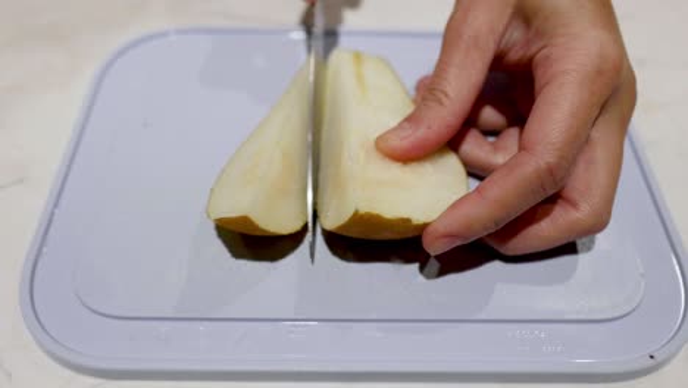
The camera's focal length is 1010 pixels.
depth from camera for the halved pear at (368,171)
The depth of the halved pear at (368,171) is 40.3 centimeters.
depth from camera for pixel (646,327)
The depth of pixel (646,327) is 39.9 centimeters.
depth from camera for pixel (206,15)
The depth of pixel (206,15) is 54.0 centimeters.
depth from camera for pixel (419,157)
The depth of pixel (419,157) is 41.0 centimeters.
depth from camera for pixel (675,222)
The depth of pixel (675,222) is 44.0 centimeters.
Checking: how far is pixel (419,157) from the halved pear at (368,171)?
As the crow flies, pixel (419,157) to the halved pear at (368,171) is 2.3 centimeters.
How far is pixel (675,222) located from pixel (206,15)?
The Euclidean distance from pixel (675,222) to pixel (206,15) measures 26.4 centimeters.
